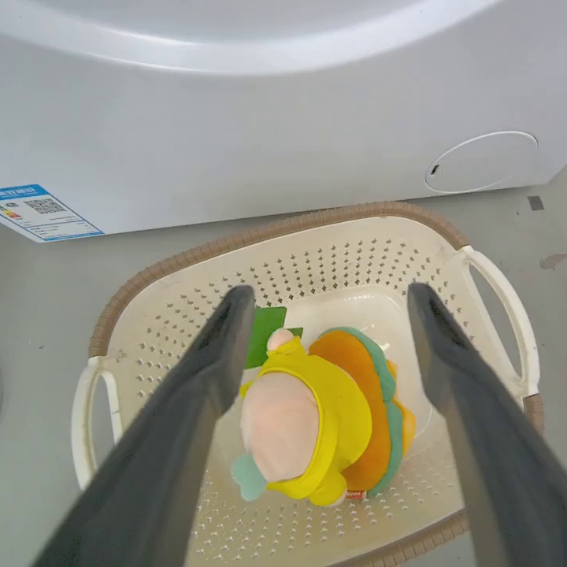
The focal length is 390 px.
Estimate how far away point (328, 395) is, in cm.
28.6
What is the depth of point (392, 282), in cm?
41.6
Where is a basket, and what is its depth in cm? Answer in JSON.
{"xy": [344, 252], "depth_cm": 36.4}
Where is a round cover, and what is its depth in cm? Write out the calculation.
Pixel: (482, 161)
Edge pixels: (428, 170), (537, 154)
Apparent size = sqrt((537 - 428)^2 + (170 - 154)^2) = 110 px
Actual size: about 11.5 cm
Distance from the camera = focal length * actual size / apparent size = 390 * 11.5 / 110 = 40.8 cm
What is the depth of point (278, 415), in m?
0.265
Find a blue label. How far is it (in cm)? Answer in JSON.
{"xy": [33, 212], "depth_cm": 37.5}
